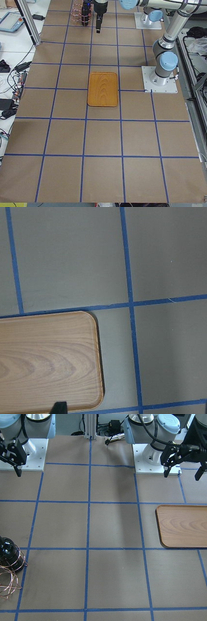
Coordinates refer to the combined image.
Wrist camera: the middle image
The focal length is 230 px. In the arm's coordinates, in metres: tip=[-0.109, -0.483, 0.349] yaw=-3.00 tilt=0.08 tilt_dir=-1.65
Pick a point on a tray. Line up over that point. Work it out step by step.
Tray: pixel (27, 363)
Going straight down, the gripper lands at: (121, 345)
Offset right in the picture: about -0.213 m
Offset up in the picture: about -0.037 m
Picture right, in the arm's axes = (cos(yaw), sin(yaw)) = (cos(-3.00), sin(-3.00)) = (-0.990, -0.141)
Picture up, in the arm's axes = (-sin(yaw), cos(yaw)) = (0.141, -0.990)
Move = offset right * picture right + offset up * picture up = -0.213 * (-0.990, -0.141) + (-0.037) * (0.141, -0.990) = (0.206, 0.067) m
Target = tip + move = (-0.109, -0.483) + (0.206, 0.067) = (0.097, -0.416) m
Length of the move = sqrt(0.206^2 + 0.067^2) = 0.217 m
Lined up to begin with (within 0.02 m)? 0.217 >= 0.02, so no
